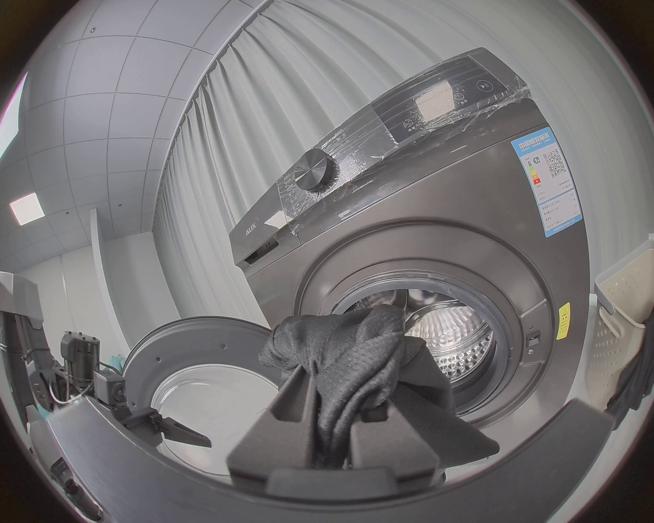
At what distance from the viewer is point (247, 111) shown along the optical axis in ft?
2.984

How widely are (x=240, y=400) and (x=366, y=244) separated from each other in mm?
355

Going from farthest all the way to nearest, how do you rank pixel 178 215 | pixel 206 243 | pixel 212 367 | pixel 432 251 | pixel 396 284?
pixel 178 215 > pixel 206 243 > pixel 212 367 > pixel 396 284 > pixel 432 251

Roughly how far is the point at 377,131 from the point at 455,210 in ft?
0.427

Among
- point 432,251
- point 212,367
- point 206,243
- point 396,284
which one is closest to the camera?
point 432,251

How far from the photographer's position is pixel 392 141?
171 mm

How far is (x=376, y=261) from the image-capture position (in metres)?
0.241

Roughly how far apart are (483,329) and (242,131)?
1602 millimetres

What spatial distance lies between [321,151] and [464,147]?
0.569ft

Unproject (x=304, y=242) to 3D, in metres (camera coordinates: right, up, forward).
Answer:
(-0.038, 0.029, 0.281)

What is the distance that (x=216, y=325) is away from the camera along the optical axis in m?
0.280

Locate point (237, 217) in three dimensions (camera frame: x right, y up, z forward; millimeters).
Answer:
(-633, 306, 1139)

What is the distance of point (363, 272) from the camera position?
257 millimetres

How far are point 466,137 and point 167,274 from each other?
3.833m

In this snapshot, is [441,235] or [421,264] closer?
[441,235]

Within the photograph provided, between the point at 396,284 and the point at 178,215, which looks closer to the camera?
the point at 396,284

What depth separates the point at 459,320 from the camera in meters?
0.447

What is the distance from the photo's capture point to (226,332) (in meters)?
0.281

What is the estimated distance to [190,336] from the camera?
0.250 m

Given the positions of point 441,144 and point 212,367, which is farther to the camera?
point 212,367

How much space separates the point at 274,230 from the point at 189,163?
1952 millimetres

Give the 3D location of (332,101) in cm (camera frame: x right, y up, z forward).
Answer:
(2.4, 77.0, 67.2)

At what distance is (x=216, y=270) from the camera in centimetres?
147.3
